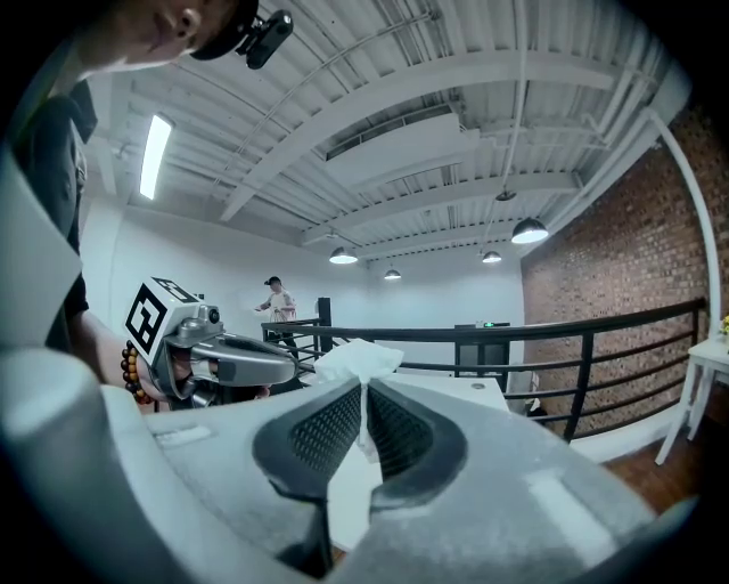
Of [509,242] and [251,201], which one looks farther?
[509,242]

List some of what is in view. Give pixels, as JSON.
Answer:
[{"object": "tissue", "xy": [355, 361]}]

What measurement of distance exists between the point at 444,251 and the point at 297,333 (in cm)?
570.0

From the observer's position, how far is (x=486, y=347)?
532.1 centimetres

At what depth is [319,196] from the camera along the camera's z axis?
8.814ft

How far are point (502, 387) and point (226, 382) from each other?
7.072 m

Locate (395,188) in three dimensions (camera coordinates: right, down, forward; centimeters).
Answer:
(51.6, -170.3, 256.2)

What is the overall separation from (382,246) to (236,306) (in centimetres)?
400.2

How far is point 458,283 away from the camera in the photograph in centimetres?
549.0

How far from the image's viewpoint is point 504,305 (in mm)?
4789

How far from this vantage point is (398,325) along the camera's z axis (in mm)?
6427

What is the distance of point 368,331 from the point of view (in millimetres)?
1194

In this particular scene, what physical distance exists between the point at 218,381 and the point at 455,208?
400.0 cm

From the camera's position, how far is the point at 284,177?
6.872ft

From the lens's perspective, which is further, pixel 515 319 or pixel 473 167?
pixel 515 319

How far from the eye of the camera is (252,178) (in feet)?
5.612

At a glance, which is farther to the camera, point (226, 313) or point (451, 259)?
point (451, 259)

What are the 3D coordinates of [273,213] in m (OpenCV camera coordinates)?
(-1.793, -1.552, 3.009)
